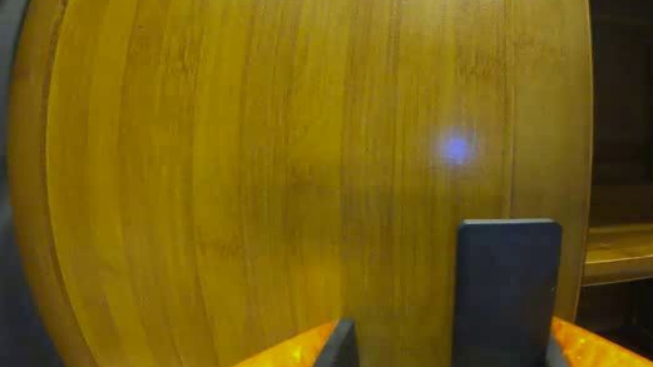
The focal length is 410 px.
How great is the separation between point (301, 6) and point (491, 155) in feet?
0.320

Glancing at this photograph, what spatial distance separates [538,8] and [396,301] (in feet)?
0.467

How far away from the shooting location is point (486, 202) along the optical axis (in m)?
0.139

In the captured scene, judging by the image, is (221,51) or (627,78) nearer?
(221,51)

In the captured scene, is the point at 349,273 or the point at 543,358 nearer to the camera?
the point at 543,358

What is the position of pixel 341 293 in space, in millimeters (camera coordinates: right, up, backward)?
(4, -50, -156)

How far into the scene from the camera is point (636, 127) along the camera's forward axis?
0.407 metres

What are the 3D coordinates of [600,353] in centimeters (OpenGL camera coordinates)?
(7.6, -6.3, -9.0)

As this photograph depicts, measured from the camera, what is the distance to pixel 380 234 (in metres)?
0.149

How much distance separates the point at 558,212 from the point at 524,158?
2.7 centimetres

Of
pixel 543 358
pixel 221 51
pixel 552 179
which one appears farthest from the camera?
pixel 221 51

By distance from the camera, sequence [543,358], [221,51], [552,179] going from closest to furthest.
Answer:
[543,358]
[552,179]
[221,51]

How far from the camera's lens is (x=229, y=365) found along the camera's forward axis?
0.173 metres

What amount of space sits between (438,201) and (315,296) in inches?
2.61

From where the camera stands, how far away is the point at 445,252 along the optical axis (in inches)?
5.69

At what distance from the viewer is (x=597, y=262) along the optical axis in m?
0.140

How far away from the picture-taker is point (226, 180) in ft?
0.521

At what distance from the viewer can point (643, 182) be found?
407 millimetres

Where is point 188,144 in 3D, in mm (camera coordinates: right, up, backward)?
(-58, 16, -159)

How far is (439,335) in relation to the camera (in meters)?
0.149

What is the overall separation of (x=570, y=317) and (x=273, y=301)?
0.389 feet

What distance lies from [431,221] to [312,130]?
0.058 metres
